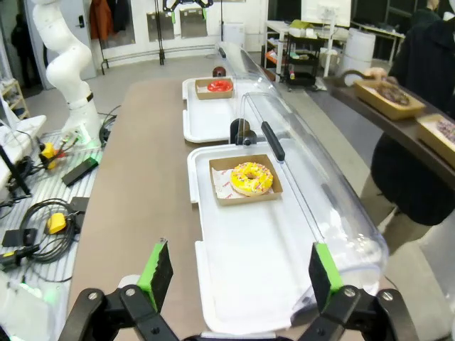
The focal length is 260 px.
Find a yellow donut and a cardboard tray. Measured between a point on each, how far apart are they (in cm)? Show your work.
Yellow donut: pixel (252, 179), depth ≈ 57.1 cm
Cardboard tray: pixel (201, 83), depth ≈ 98.5 cm
Difference in the image plane ≈ 41.1 cm
Depth difference = 98.5 − 57.1 = 41.4 cm
Distance = √(difference in the image plane² + depth difference²) = √(41.1² + 41.4²) = 58.3 cm
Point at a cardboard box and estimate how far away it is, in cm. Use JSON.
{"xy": [231, 163], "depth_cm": 61.7}
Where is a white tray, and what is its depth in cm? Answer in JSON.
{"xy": [253, 253], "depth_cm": 45.5}
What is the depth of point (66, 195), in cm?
76.6
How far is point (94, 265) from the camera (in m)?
0.437
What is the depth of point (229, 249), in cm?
46.4
